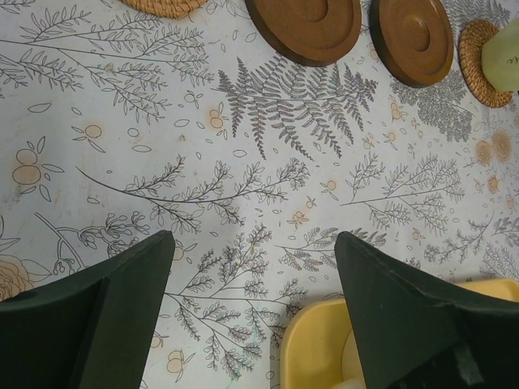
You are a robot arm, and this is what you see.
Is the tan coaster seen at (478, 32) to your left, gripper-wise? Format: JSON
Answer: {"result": false}
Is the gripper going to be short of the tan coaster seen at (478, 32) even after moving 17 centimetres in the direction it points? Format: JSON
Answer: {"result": true}
